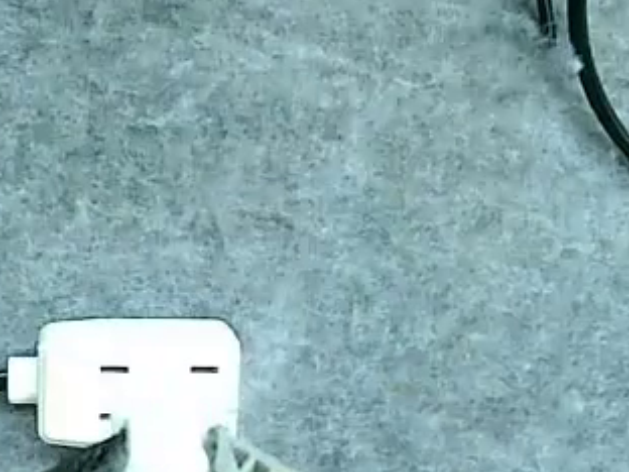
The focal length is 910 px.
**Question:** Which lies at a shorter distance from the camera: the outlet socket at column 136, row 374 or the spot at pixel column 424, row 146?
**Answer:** outlet socket at column 136, row 374

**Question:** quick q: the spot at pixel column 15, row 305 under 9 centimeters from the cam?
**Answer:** no

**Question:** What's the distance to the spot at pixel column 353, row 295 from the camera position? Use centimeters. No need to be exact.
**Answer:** 25

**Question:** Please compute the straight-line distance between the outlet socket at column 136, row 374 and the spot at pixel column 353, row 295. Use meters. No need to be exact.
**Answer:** 0.07

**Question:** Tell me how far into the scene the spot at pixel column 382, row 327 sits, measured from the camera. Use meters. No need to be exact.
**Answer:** 0.25

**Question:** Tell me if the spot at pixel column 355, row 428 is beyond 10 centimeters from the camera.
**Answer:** yes

